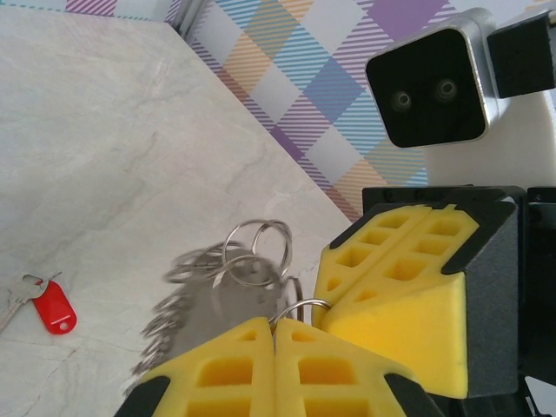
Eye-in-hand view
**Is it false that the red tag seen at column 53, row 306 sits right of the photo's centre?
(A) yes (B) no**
A

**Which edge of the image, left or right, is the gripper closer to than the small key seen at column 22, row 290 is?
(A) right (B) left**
A

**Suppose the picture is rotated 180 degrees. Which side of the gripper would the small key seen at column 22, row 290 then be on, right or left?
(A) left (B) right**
B

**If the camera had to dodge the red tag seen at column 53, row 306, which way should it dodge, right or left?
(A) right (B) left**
A

